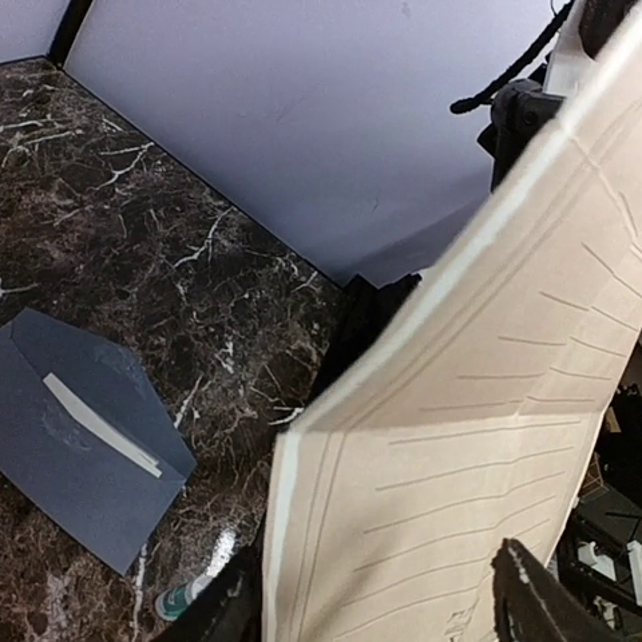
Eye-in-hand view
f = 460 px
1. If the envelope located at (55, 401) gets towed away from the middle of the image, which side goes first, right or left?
left
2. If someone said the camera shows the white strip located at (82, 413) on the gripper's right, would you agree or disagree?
disagree
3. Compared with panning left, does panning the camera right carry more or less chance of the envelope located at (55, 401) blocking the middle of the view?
less
